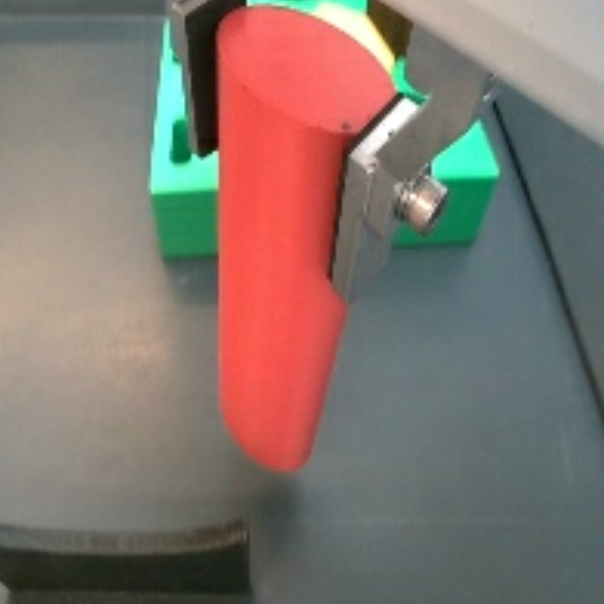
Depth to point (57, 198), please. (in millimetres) 356 millimetres
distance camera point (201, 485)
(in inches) 10.5 inches
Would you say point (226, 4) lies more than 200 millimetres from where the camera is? No
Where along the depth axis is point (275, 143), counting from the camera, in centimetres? 13.0 centimetres
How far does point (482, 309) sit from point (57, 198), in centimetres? 31.9 centimetres
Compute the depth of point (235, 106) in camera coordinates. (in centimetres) 13.4 centimetres
